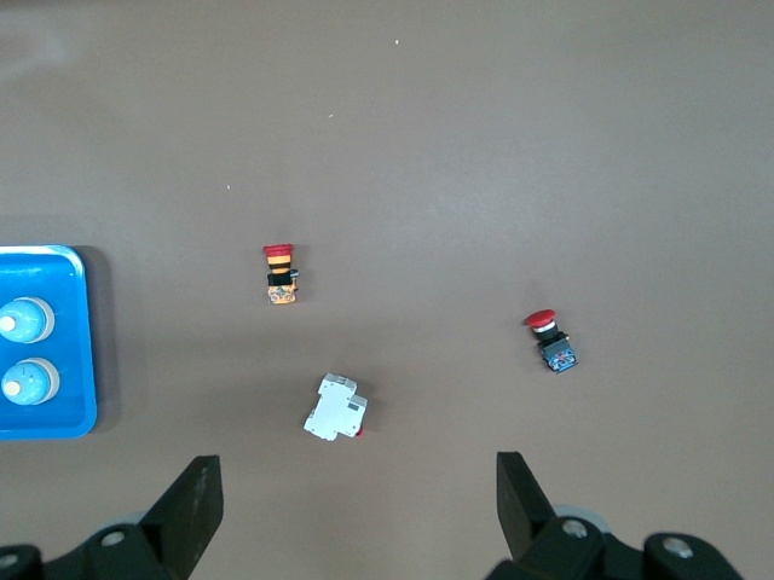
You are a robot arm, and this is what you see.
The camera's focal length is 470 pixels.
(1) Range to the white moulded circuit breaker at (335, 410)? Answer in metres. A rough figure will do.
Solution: 0.61 metres.
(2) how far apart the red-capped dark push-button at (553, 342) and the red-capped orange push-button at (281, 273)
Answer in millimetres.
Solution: 363 millimetres.
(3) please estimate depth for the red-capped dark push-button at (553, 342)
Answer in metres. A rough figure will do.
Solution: 0.60 metres.
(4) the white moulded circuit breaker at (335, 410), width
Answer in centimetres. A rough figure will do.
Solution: 6 centimetres.
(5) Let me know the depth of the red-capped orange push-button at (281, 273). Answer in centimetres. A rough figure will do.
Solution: 61 centimetres.
